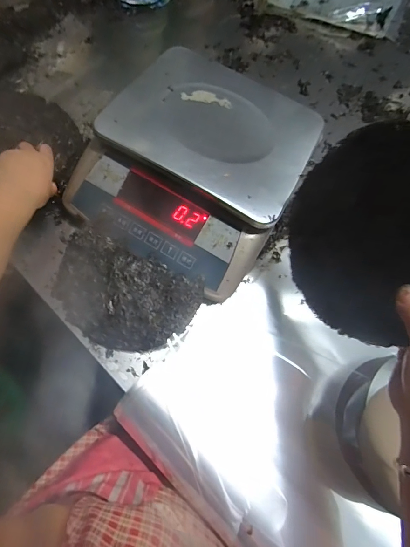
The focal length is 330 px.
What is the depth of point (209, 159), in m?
0.431
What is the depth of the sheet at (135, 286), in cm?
45.9
